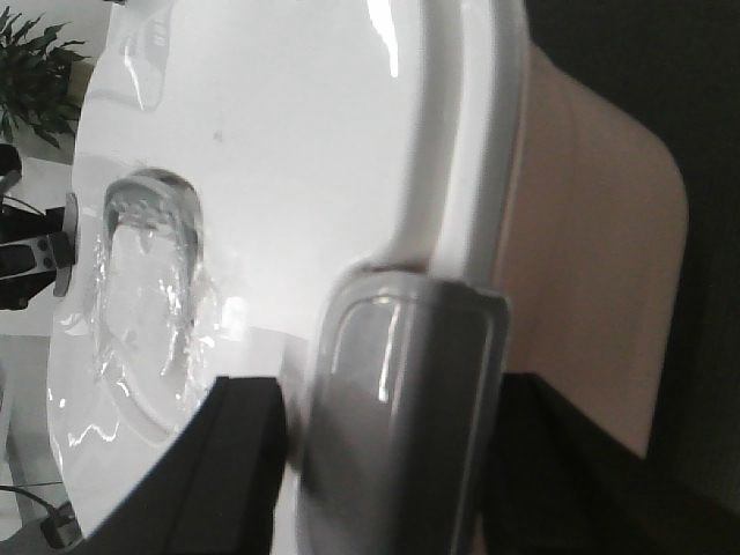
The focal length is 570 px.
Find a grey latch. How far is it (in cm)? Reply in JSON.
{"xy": [405, 405], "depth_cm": 8.6}
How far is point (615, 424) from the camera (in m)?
0.165
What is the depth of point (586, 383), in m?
0.147
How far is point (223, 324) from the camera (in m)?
0.143
